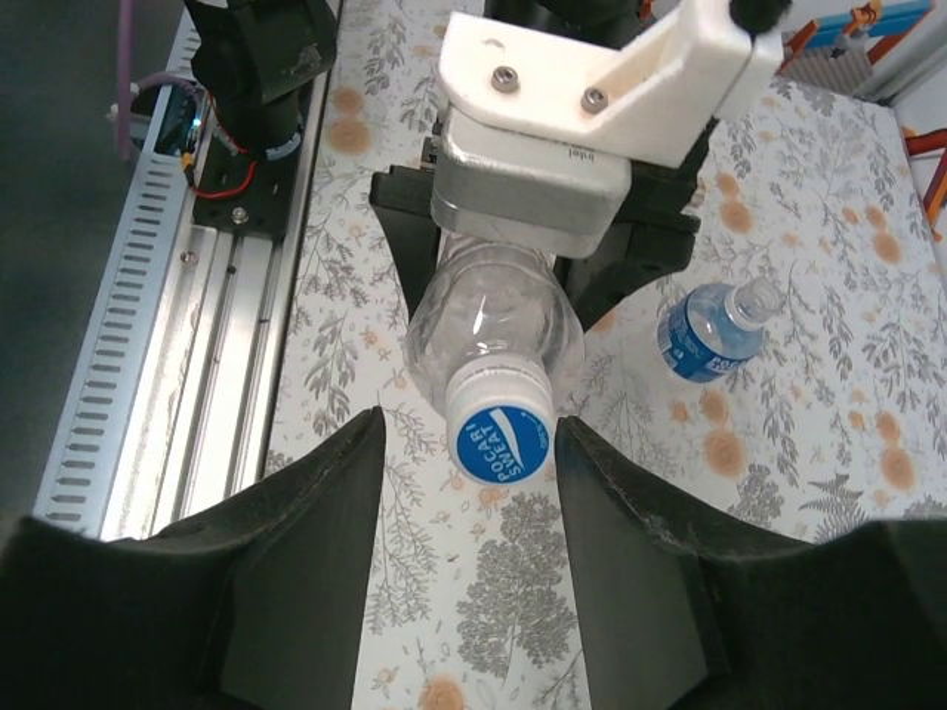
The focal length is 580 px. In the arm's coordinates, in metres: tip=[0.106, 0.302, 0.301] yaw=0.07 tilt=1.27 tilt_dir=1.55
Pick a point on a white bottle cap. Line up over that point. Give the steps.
White bottle cap: at (500, 413)
Spot straight below the gripper: (468, 428)
Gap right in the image ≈ 0.008 m
Gap up in the image ≈ 0.003 m
Image right, in the arm's axes = (cos(yaw), sin(yaw)) = (cos(0.07), sin(0.07)) = (0.998, 0.070)
Image up, in the arm's axes = (-sin(yaw), cos(yaw)) = (-0.070, 0.998)
Move = gap right · image right + gap up · image up = 0.008 · (0.998, 0.070) + 0.003 · (-0.070, 0.998) = (0.008, 0.004) m
New position = tip + move = (0.106, 0.302) + (0.008, 0.004) = (0.114, 0.306) m
Length of the move = √(0.008² + 0.004²) = 0.009 m
Already lined up (within 0.02 m)? 0.009 < 0.02, so yes
